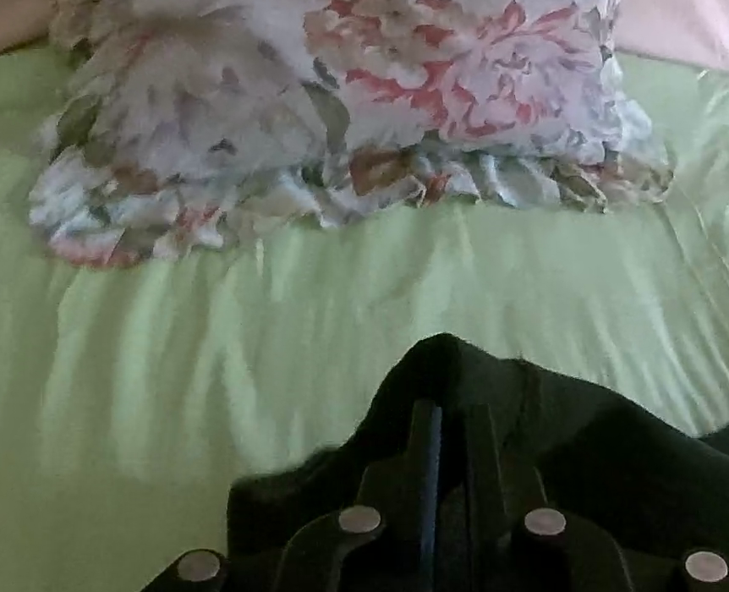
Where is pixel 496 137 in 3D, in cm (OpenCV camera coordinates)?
(8.3, -10.3, 32.0)

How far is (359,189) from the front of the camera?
31.0cm

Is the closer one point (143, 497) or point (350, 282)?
point (143, 497)

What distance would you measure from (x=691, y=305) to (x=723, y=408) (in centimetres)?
8.4

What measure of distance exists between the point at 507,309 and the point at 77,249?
24.5 cm

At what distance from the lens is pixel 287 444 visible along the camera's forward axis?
0.217 metres

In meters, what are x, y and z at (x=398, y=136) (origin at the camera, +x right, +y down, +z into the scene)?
(0.019, -0.095, 0.301)

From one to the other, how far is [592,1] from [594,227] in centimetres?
17.3

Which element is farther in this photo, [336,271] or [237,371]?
[336,271]

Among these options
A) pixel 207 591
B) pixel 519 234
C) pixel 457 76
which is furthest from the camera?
pixel 519 234

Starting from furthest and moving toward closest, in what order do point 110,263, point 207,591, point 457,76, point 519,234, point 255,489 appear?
point 519,234 > point 457,76 > point 110,263 > point 255,489 > point 207,591

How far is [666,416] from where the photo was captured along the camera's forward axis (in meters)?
0.254

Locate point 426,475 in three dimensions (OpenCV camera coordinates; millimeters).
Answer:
(10, 31, 87)

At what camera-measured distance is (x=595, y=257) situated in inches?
12.72

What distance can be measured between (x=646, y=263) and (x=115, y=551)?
1.189 ft

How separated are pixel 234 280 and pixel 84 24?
218mm

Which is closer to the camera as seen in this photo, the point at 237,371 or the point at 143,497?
the point at 143,497

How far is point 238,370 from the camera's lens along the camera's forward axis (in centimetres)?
23.5

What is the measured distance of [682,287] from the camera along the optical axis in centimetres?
32.5

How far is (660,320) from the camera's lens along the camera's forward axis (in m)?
0.304

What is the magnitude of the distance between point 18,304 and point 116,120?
4.72 inches

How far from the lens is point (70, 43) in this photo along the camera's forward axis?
0.292 metres

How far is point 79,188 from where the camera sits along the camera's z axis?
0.919ft
